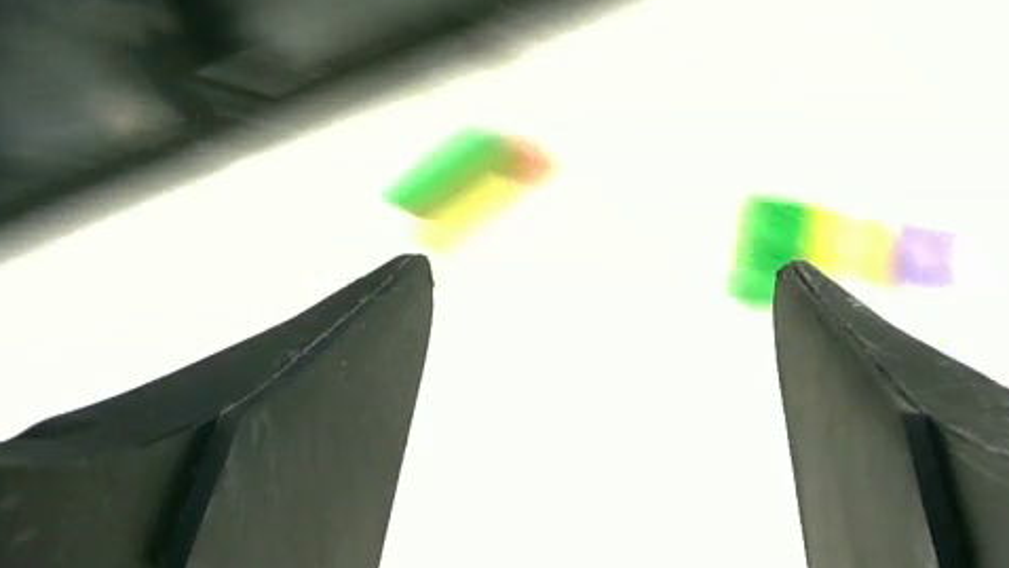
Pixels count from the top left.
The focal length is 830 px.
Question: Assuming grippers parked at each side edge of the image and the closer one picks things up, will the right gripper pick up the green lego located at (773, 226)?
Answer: yes

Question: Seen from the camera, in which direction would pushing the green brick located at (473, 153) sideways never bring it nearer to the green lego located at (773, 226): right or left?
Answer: left

